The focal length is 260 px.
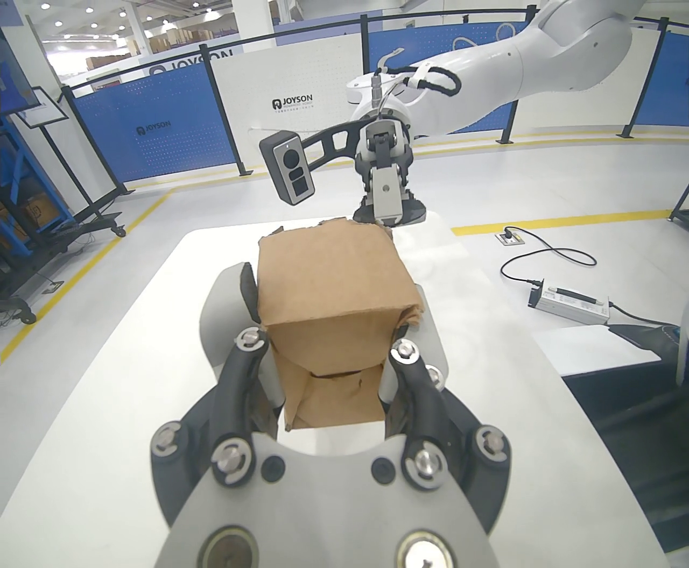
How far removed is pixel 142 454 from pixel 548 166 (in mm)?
3022

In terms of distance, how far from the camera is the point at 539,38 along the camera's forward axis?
27.7 centimetres

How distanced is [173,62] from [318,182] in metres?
1.803

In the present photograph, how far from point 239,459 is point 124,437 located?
0.315 meters

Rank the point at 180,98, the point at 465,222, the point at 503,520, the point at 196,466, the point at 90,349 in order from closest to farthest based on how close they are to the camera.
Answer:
the point at 196,466
the point at 503,520
the point at 90,349
the point at 465,222
the point at 180,98

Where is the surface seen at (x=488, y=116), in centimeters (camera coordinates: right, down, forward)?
(165.1, -178.4, 255.8)

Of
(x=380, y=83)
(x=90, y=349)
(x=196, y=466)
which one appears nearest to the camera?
(x=196, y=466)

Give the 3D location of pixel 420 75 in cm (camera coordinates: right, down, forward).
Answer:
(8.7, -20.6, 23.7)

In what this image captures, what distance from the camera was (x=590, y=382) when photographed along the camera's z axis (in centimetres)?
49.0

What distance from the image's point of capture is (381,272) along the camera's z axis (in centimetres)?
11.7

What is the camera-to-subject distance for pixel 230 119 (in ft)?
8.294

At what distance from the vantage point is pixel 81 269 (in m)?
1.781

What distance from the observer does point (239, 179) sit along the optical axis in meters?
2.782

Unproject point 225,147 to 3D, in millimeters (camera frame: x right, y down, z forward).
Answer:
(-1114, -1521, 2710)

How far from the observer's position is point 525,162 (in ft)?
7.264

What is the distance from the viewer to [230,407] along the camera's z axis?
0.236 ft

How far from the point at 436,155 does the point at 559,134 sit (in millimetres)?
1444

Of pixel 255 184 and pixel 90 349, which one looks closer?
pixel 90 349

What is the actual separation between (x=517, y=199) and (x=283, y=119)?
7.284 ft

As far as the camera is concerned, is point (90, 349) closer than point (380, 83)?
No

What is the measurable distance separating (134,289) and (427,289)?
5.677ft

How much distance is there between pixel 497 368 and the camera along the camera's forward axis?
0.294m

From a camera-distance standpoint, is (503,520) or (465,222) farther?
(465,222)
